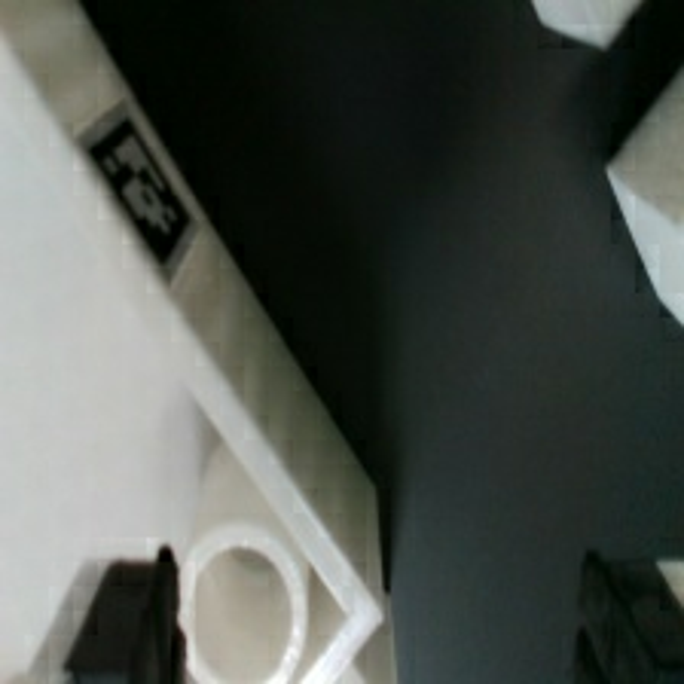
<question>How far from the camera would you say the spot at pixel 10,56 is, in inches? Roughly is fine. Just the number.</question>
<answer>3</answer>
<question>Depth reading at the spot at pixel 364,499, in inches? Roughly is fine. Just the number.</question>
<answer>6</answer>
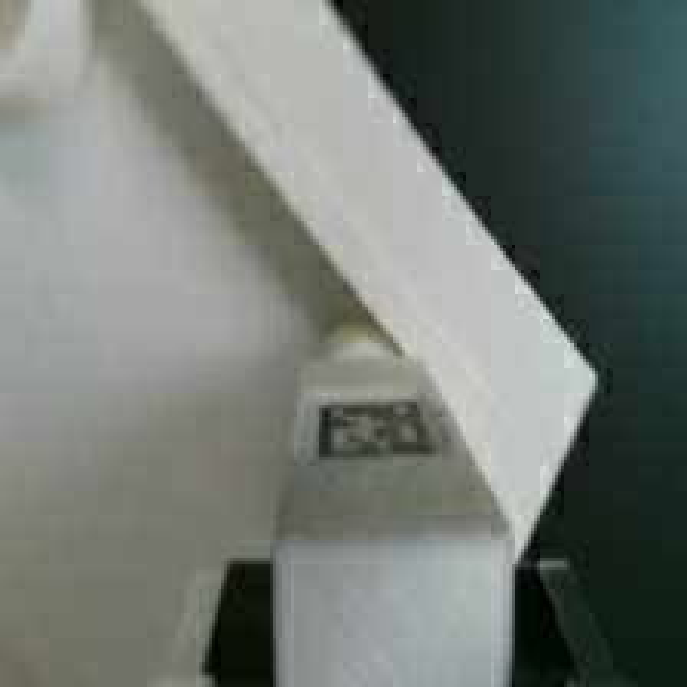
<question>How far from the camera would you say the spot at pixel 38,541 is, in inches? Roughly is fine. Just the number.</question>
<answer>6</answer>
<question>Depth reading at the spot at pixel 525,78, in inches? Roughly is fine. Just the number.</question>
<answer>6</answer>
